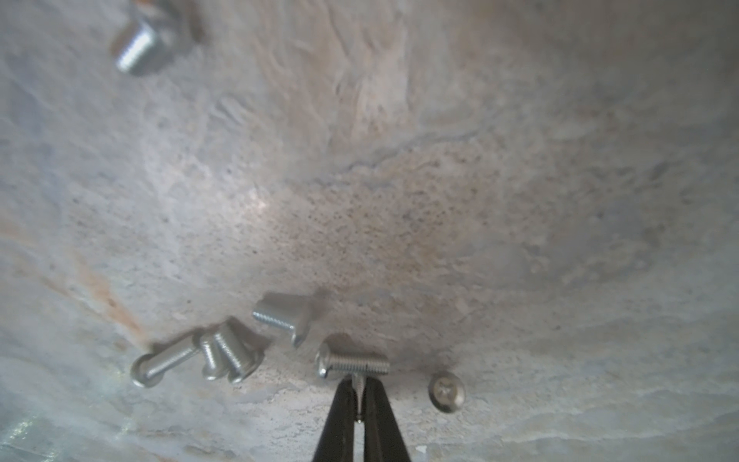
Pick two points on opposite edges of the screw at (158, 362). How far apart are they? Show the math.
True size ≈ 2.4 cm
Opposite edges: (133, 381), (195, 335)
Apparent size = √((195 - 133)² + (381 - 335)²) = 77 px
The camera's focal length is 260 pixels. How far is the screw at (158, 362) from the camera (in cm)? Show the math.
Depth = focal length · true size / apparent size = 260 · 2.4 / 77 = 8.1 cm
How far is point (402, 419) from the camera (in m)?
0.106
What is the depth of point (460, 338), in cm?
8.3
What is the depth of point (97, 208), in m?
0.062
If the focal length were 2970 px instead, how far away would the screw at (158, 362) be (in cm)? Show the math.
Depth = focal length · true size / apparent size = 2970 · 2.4 / 77 = 92.6 cm
